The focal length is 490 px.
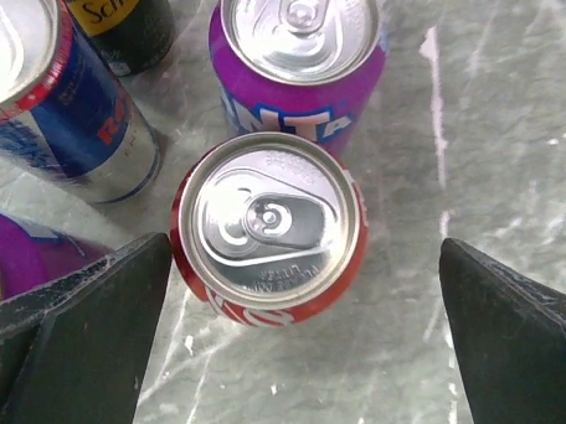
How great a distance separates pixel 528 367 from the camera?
8.8 cm

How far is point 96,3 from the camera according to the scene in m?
0.20

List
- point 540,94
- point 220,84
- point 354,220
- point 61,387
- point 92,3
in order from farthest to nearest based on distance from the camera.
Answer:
point 540,94, point 92,3, point 220,84, point 354,220, point 61,387

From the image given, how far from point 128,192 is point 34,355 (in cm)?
17.2

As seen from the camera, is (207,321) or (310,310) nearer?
(310,310)

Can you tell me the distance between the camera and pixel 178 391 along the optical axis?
9.72 inches

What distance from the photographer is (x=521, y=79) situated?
0.28m

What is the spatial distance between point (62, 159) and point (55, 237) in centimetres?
3.0

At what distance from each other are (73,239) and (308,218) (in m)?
0.11

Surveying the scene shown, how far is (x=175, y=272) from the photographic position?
256 millimetres

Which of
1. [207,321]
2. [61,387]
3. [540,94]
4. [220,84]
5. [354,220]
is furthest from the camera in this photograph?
[540,94]

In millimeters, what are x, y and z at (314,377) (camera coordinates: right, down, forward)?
(16, 84, 249)

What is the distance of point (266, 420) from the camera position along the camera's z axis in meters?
0.25

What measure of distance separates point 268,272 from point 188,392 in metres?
0.14

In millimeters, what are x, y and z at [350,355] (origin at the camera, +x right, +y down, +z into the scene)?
(35, 74, 252)

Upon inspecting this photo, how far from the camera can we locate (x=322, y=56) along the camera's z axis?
15.6 cm

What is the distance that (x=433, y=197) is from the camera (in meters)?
0.27

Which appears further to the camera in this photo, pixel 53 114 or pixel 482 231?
pixel 482 231

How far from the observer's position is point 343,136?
0.20 metres

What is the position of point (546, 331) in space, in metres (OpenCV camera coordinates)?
(0.045, 0.021, 0.082)

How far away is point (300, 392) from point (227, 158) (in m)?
0.15

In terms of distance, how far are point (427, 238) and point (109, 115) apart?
17.2 centimetres

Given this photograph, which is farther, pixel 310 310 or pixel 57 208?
pixel 57 208
